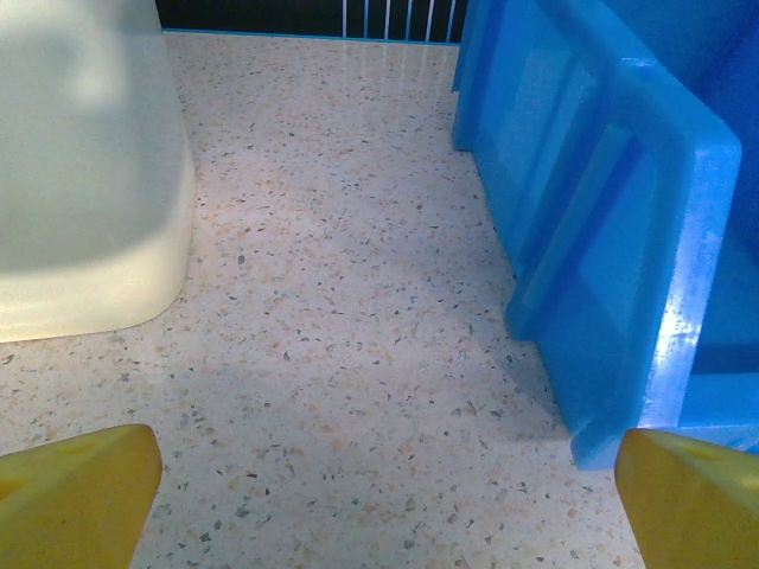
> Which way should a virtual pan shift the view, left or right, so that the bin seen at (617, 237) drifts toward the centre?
Right.
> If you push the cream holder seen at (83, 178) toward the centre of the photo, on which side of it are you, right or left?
Left.
